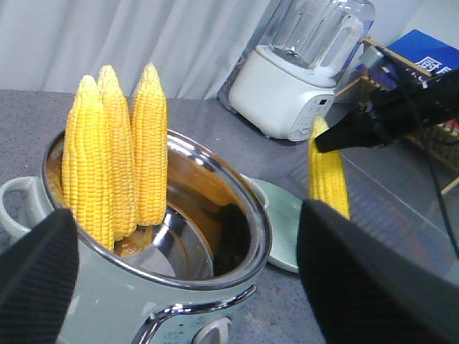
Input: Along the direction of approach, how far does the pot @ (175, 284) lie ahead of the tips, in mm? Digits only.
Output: 154
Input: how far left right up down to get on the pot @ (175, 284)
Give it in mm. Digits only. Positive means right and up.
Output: [-7, -159]
